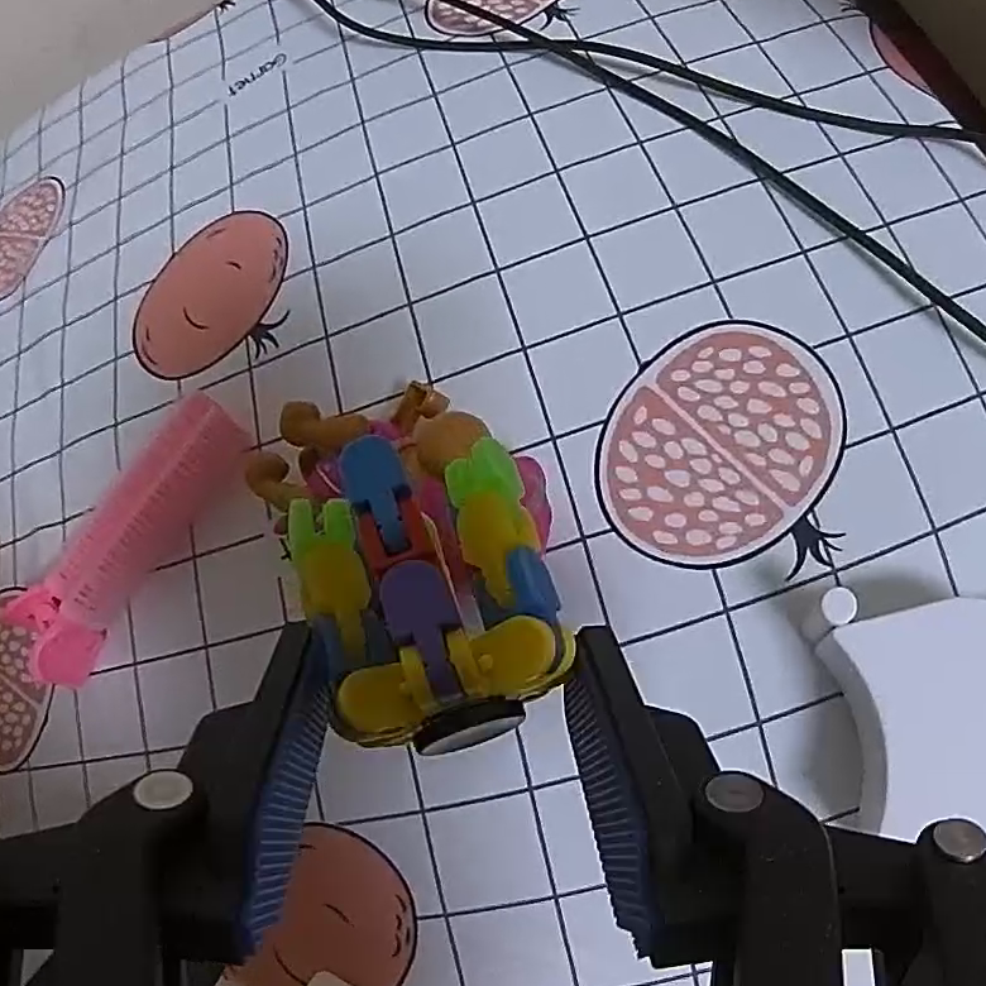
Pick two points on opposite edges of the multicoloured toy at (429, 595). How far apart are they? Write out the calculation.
Real size ≈ 4.5 cm
Edge pixels: (387, 438), (470, 744)
Size in pixels = sqrt((470 - 387)^2 + (744 - 438)^2) = 317 px
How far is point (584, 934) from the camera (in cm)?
16.0
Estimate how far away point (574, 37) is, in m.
0.259
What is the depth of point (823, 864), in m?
0.062
